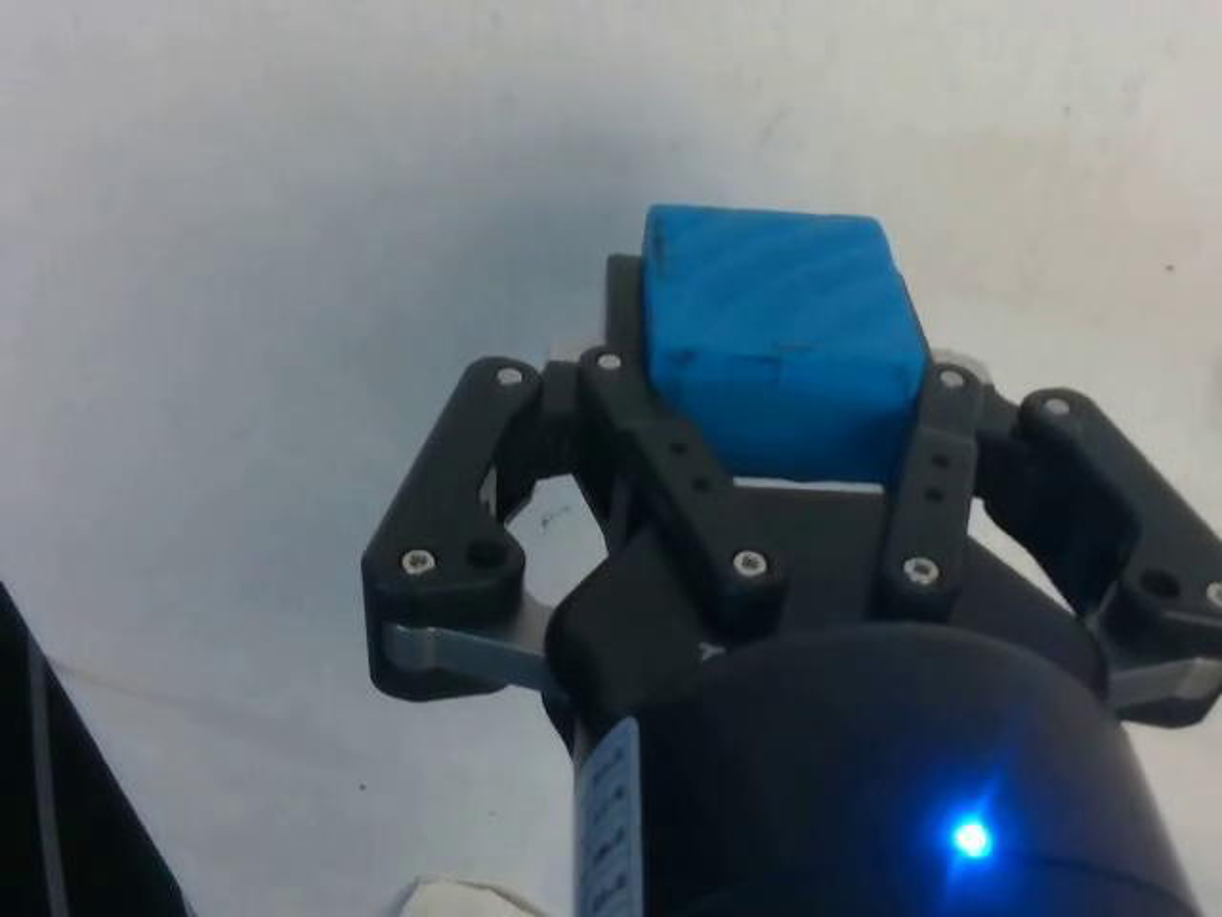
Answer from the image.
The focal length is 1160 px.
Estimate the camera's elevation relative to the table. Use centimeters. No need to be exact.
32 cm
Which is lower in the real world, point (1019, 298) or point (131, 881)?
point (1019, 298)
